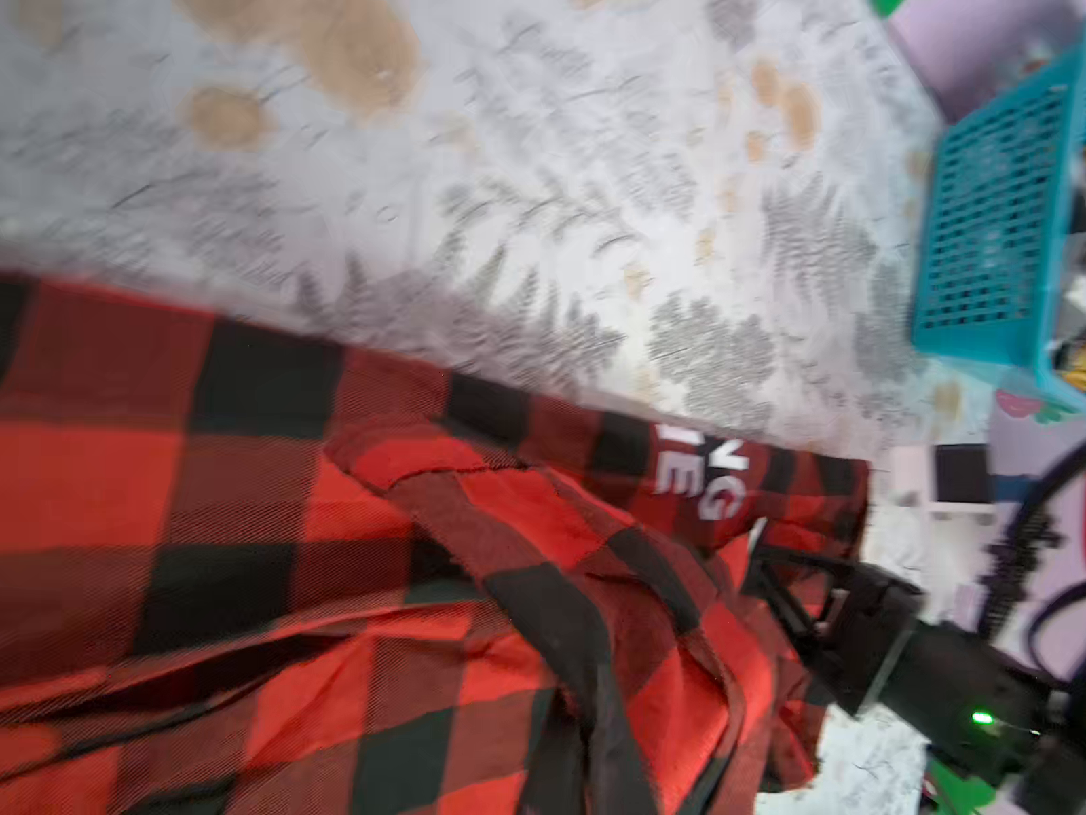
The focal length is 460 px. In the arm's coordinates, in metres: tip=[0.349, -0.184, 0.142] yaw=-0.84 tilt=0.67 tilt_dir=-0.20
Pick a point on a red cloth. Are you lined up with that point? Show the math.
Red cloth: pixel (331, 578)
Spot straight below the gripper: (428, 518)
Gap right in the picture ~ -0.039 m
Gap up in the picture ~ -0.013 m
Picture right, in the arm's axes = (cos(yaw), sin(yaw)) = (cos(-0.84), sin(-0.84)) = (0.667, -0.745)
Picture up, in the arm's axes = (-sin(yaw), cos(yaw)) = (0.745, 0.667)
Move = gap right * picture right + gap up * picture up = -0.039 * (0.667, -0.745) + (-0.013) * (0.745, 0.667) = (-0.036, 0.020) m
Target = tip + move = (0.349, -0.184) + (-0.036, 0.020) = (0.313, -0.164) m
Distance to move = sqrt((-0.036)**2 + 0.020**2) = 0.041 m
Lined up (within 0.02 m)? 0.041 >= 0.02, so no
